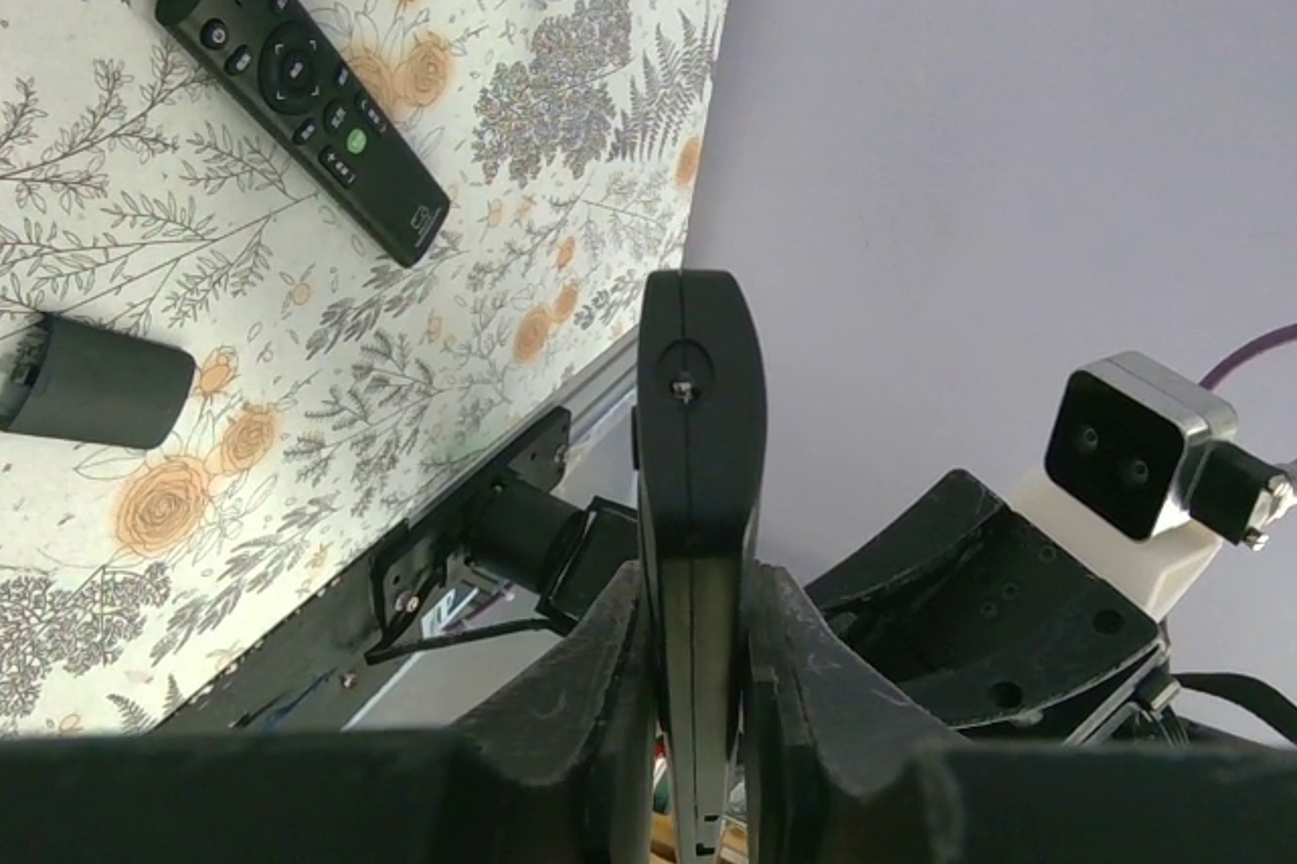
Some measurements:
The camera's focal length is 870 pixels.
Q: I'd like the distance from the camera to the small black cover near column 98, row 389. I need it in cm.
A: Roughly 27.8cm.
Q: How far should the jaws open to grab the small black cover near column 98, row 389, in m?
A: Close to 0.037m.
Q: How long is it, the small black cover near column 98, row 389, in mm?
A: Somewhere around 54mm.
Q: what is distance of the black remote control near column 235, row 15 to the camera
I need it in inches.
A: 10.4in, roughly.
